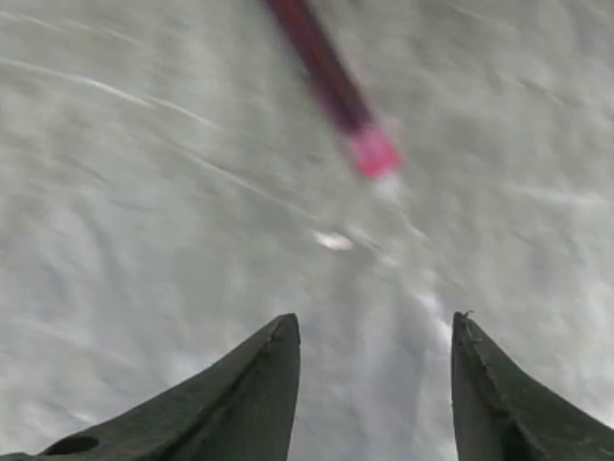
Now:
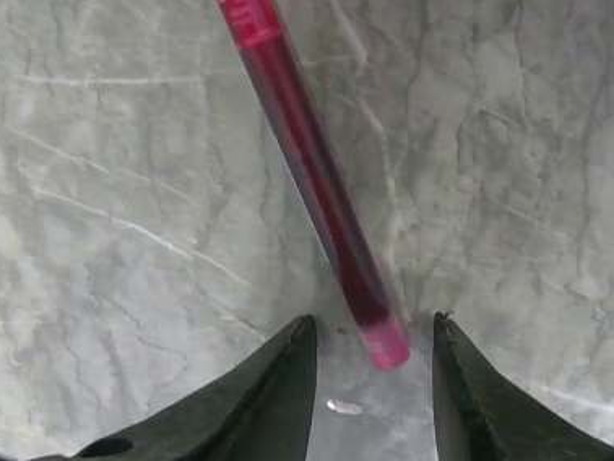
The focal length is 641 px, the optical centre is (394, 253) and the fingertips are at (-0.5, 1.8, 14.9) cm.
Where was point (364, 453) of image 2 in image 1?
[360, 285]
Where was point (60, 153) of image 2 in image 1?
[0, 13]
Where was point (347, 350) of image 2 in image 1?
[326, 181]
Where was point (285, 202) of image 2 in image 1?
[237, 30]
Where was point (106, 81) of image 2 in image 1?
out of view
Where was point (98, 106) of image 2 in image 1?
out of view
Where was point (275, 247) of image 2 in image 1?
[235, 82]
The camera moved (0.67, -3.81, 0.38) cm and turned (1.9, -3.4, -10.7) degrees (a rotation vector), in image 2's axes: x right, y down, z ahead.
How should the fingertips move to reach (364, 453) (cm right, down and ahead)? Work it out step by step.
Match in image 1: (360, 285)
Lens distortion: small
Without the rotation = (360, 285) rotated by (-1.9, 3.4, 10.7) degrees = (390, 303)
Shift in y = 303 - 453 = -150 px
Pixels from centre = 303 - 253 = 50 px
Depth = (focal length · move down - pixels from centre · move ahead) / shift = (641 · (-3.81) - 50 · 0.38) / (-150) = (-2442.21 - 19) / (-150) = -2461.21 / (-150) = 16.4 cm
Right of the camera = (x - centre x) · depth / focal length = (364 - 394) · 16.4 / 641 = -0.8 cm
Down from the camera = (y - centre y) · depth / focal length = (453 - 253) · 16.4 / 641 = 5.1 cm
Offset = (right, down, depth) - fingertips = (-0.8, 5.1, 16.4) - (-0.5, 1.8, 14.9) = (-0.3, 3.3, 1.5) cm
Is that point where the fingertips would close? no
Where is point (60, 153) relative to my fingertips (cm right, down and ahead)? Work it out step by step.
Match in image 1: (0, 13)
Lens distortion: small
Without the rotation = (0, 13) rotated by (-1.9, 3.4, 10.7) degrees = (102, -18)
Shift in y = -18 - 153 = -171 px
Pixels from centre = -18 - 253 = -271 px
Depth = (focal length · move down - pixels from centre · move ahead) / shift = (641 · (-3.81) - (-271) · 0.38) / (-171) = (-2442.21 - (-102.98)) / (-171) = -2339.23 / (-171) = 13.7 cm
Right of the camera = (x - centre x) · depth / focal length = (60 - 394) · 13.7 / 641 = -7.1 cm
Down from the camera = (y - centre y) · depth / focal length = (153 - 253) · 13.7 / 641 = -2.1 cm
Offset = (right, down, depth) - fingertips = (-7.1, -2.1, 13.7) - (-0.5, 1.8, 14.9) = (-6.6, -3.9, -1.2) cm
Is that point where the fingertips would close? no
